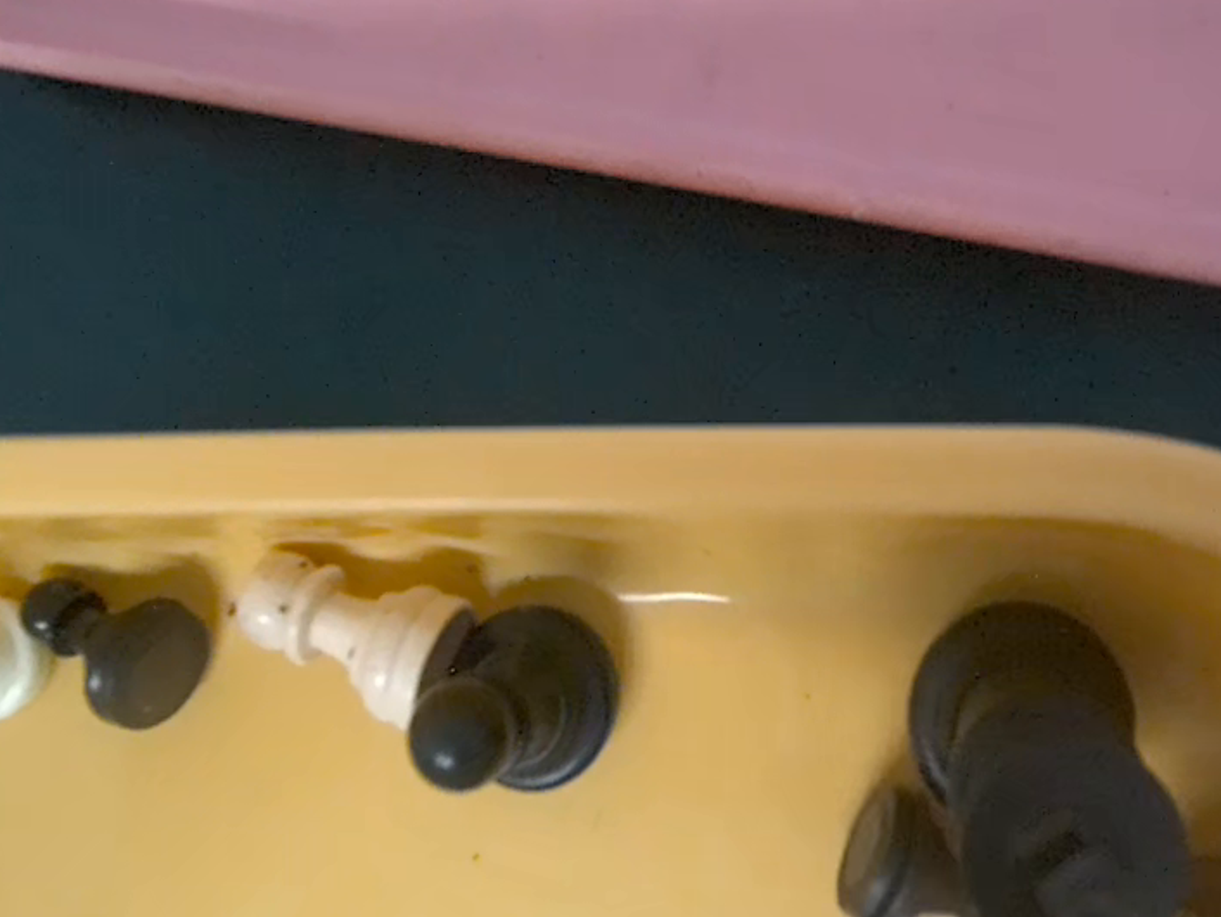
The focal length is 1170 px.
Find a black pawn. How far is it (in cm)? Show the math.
Pixel: (144, 649)
Endpoints: (40, 641), (201, 674)
Apparent size = sqrt((201 - 40)^2 + (674 - 641)^2) = 164 px
Real size ≈ 2.2 cm
Distance = focal length * real size / apparent size = 1170 * 2.2 / 164 = 15.7 cm
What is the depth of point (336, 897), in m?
0.153
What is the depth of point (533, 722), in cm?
13.3
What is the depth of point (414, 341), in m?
0.158
